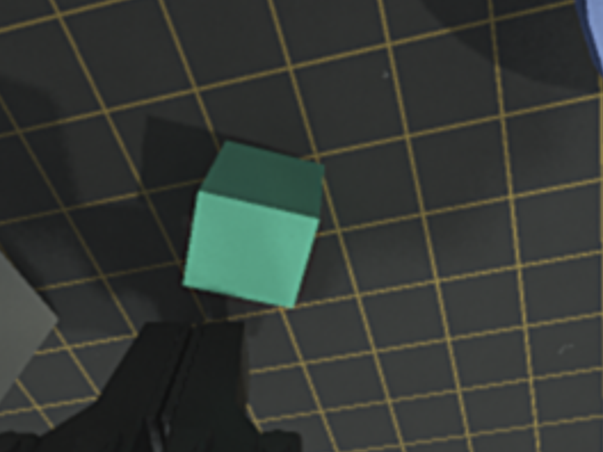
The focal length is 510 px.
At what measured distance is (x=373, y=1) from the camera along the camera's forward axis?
0.086m

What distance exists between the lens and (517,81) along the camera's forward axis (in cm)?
9.1

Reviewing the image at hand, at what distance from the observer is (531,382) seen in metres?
0.135

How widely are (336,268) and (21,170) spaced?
2.79 inches

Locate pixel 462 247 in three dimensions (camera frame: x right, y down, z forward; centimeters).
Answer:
(3.7, 0.5, 11.3)

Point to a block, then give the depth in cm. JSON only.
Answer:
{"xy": [254, 224], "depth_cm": 8.9}

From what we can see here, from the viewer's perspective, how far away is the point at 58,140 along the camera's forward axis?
0.352 ft

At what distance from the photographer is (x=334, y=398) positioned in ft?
0.473

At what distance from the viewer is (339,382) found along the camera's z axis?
0.141 metres

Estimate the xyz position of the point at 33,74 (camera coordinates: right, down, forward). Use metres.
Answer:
(-0.051, -0.030, 0.100)

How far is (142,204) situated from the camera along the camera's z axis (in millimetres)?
114

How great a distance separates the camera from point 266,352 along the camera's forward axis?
0.448ft
